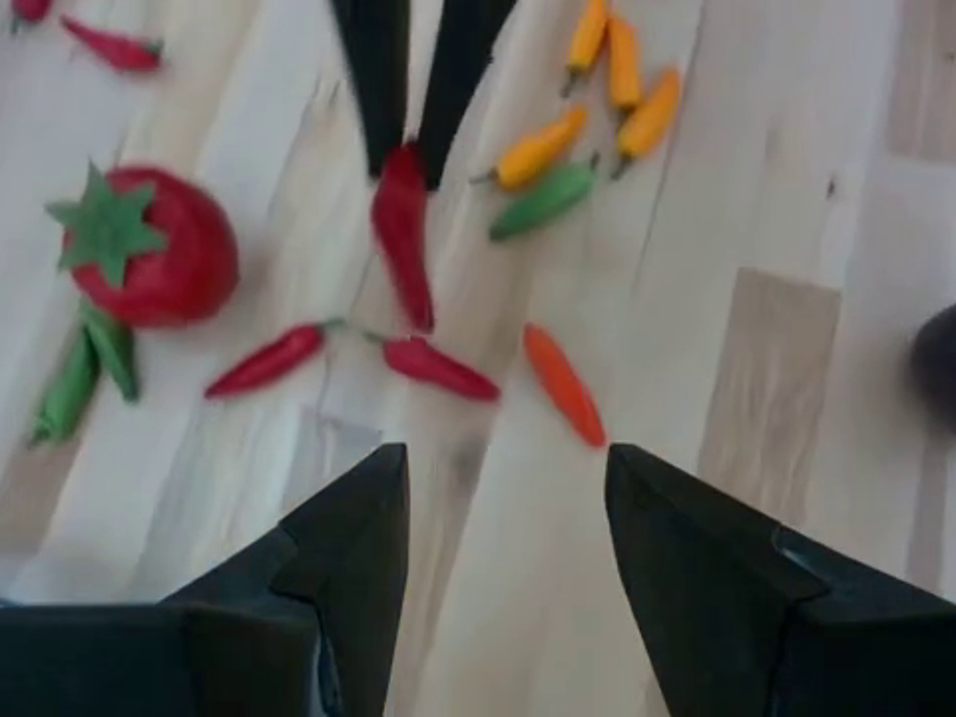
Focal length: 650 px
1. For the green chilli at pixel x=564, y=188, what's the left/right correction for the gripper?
right by 4 cm
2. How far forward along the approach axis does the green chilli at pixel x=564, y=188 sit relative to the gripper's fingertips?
20 cm
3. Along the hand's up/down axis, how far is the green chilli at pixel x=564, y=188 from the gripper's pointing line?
up by 3 cm
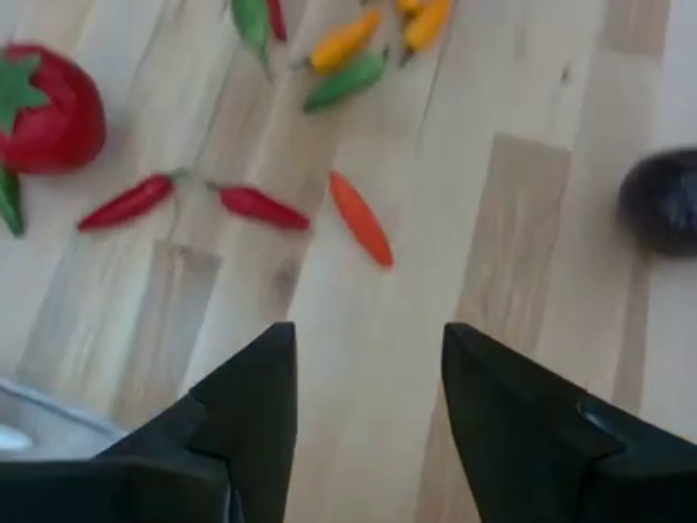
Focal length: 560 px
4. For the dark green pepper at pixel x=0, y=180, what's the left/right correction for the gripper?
left by 19 cm
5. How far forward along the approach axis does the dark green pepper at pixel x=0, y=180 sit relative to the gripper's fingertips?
20 cm
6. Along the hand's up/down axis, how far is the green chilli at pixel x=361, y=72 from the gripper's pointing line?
up by 5 cm
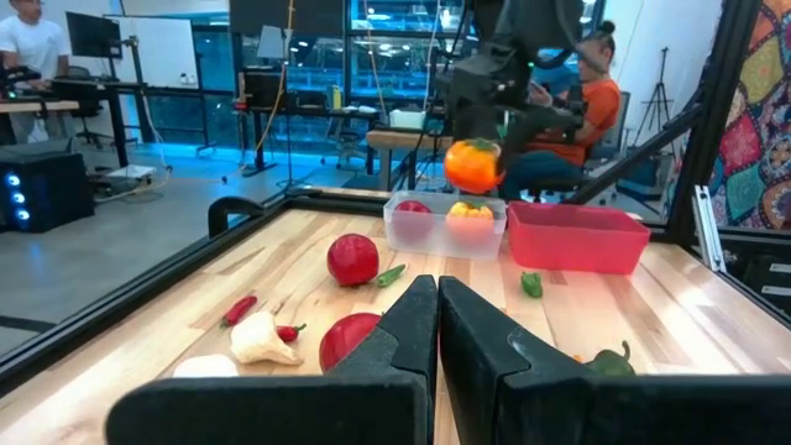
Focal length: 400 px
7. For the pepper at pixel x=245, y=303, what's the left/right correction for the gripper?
left by 18 cm
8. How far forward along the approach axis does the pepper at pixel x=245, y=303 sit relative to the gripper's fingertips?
29 cm
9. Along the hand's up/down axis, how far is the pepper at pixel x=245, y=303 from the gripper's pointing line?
down by 18 cm
